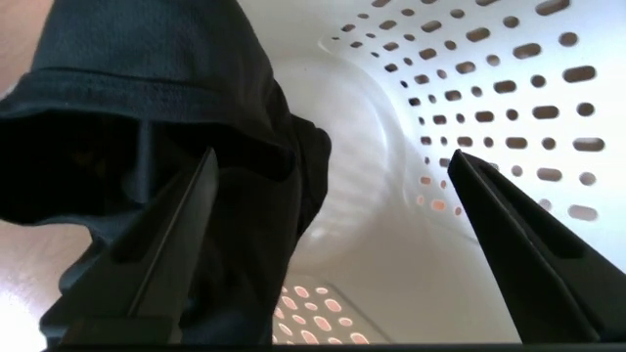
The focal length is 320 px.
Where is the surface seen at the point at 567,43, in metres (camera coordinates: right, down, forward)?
(0.218, -0.113, 0.260)

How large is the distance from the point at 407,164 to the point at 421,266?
16.2 centimetres

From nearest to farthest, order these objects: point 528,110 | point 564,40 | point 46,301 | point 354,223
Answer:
point 564,40
point 528,110
point 46,301
point 354,223

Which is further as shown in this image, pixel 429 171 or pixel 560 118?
pixel 429 171

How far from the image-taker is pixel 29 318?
1.254ft

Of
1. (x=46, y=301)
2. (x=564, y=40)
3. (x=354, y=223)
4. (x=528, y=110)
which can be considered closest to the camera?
(x=564, y=40)

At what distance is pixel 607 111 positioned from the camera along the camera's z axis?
0.880 feet

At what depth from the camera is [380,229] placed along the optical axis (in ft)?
1.64

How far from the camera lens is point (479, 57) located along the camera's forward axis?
326 mm

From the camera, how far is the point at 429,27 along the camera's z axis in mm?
326

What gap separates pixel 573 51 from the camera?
10.28 inches

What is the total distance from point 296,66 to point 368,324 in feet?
1.17

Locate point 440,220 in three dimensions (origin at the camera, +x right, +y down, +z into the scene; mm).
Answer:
(186, 61, 444)

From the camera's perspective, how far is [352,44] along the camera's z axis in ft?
1.35

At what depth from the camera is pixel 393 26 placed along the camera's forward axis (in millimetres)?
348

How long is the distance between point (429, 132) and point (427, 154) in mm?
36

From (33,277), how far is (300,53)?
17.40 inches

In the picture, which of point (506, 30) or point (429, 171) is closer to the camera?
point (506, 30)

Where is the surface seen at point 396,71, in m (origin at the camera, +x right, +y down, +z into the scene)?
(0.120, -0.145, 0.431)

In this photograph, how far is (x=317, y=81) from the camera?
0.47 meters

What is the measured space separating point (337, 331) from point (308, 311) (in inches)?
1.67

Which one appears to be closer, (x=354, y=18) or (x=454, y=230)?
(x=354, y=18)
